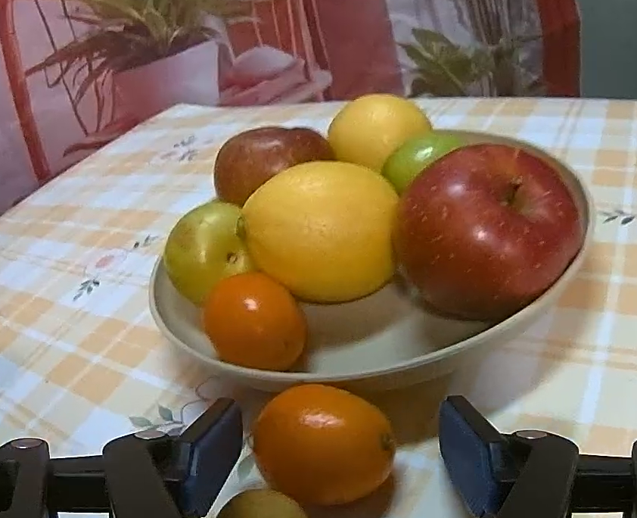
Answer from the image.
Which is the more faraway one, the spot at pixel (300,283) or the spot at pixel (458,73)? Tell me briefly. That's the spot at pixel (458,73).
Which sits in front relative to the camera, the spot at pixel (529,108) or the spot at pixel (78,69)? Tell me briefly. Looks like the spot at pixel (529,108).
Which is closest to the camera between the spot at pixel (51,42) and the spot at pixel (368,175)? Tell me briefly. The spot at pixel (368,175) sits closer.
